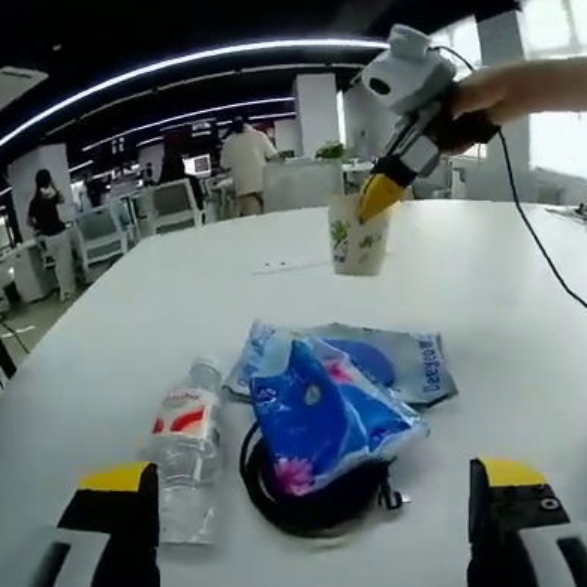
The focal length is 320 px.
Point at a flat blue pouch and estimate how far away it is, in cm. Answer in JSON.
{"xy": [409, 364], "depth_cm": 30.3}
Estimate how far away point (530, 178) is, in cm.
211.6
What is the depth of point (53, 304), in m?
2.712
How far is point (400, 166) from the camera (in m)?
0.244
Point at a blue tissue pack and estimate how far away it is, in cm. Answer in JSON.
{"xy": [327, 414], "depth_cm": 22.4}
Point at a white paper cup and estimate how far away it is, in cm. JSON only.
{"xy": [360, 243], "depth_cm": 29.6}
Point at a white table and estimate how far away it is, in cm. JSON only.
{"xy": [125, 346], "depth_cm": 40.8}
